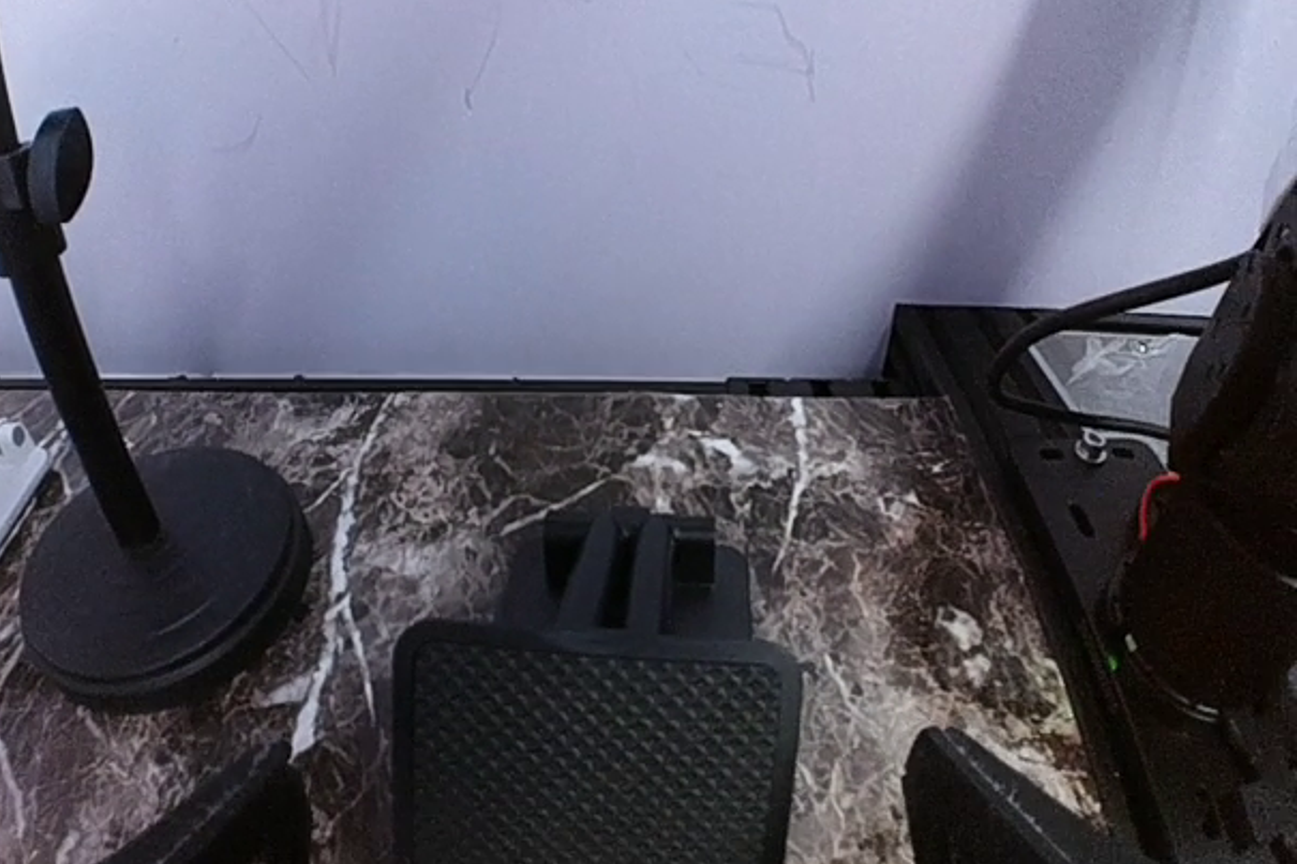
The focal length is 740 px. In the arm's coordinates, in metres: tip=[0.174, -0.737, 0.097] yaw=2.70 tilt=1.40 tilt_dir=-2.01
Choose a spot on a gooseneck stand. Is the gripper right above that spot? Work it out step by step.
Gooseneck stand: pixel (170, 571)
Spot straight below the gripper: (615, 836)
Error right in the picture ≈ -0.138 m
Error up in the picture ≈ 0.089 m
Picture right, in the arm's axes = (cos(yaw), sin(yaw)) = (cos(2.70), sin(2.70)) = (-0.904, 0.427)
Picture up, in the arm's axes = (-sin(yaw), cos(yaw)) = (-0.427, -0.904)
Move = error right × picture right + error up × picture up = -0.138 × (-0.904, 0.427) + 0.089 × (-0.427, -0.904) = (0.087, -0.139) m
New position = tip + move = (0.174, -0.737) + (0.087, -0.139) = (0.261, -0.876) m
Distance to move = √(0.087² + (-0.139)²) = 0.164 m
Lined up (within 0.02 m)? 0.164 ≥ 0.02, so no
